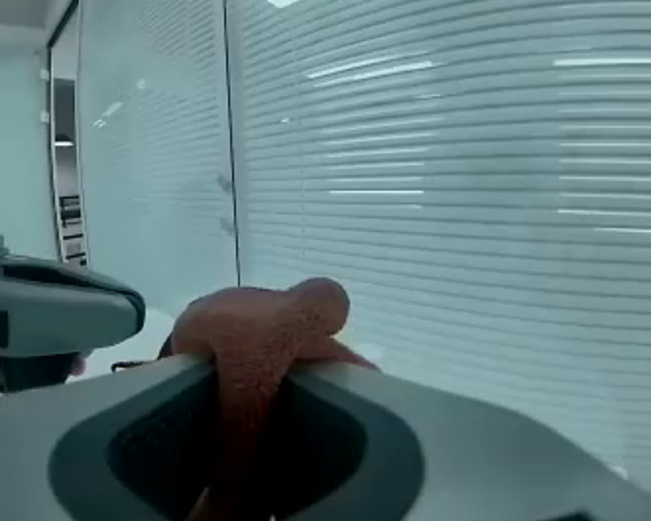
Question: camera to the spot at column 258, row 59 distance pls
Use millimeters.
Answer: 521

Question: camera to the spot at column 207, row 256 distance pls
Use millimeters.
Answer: 741

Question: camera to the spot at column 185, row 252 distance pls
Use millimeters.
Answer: 781

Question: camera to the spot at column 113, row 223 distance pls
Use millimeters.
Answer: 975

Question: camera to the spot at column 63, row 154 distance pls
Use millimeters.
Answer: 1570

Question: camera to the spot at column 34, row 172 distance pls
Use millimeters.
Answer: 1366

